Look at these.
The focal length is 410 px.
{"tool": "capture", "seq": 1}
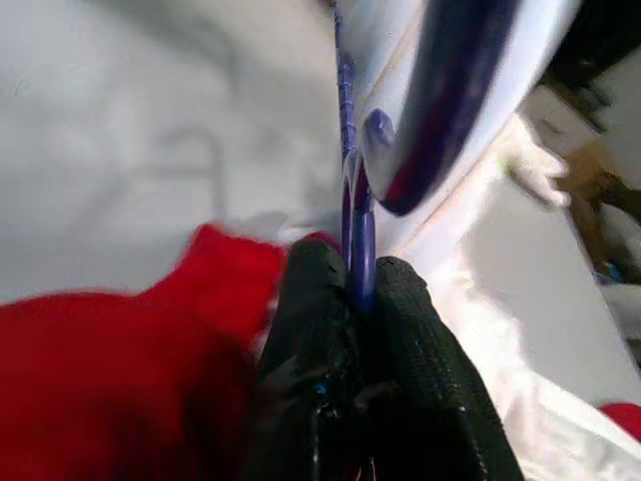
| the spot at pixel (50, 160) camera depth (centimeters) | 18 |
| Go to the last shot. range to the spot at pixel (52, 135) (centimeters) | 19 |
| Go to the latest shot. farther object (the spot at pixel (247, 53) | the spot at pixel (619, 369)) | spot at pixel (619, 369) |
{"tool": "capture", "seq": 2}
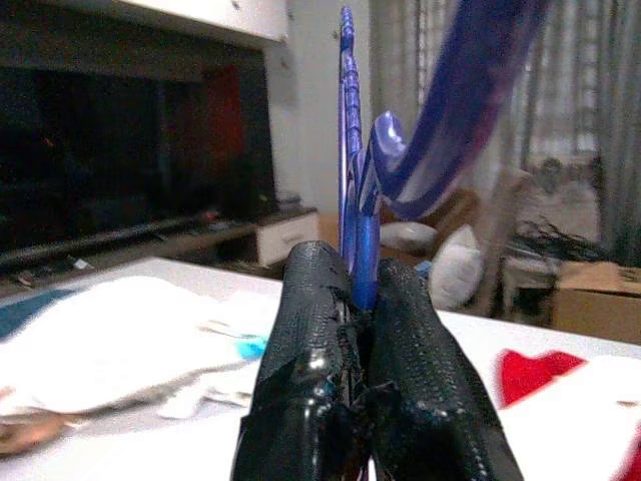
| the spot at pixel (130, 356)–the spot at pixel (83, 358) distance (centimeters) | 5 |
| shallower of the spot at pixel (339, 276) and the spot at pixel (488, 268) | spot at pixel (339, 276) |
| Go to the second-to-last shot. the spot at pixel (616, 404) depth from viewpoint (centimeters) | 37 |
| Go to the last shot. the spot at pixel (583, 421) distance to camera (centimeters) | 33 |
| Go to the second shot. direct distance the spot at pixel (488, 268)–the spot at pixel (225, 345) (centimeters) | 93 |
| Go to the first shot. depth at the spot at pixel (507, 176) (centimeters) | 52 |
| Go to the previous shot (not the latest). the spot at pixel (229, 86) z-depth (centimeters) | 28 |
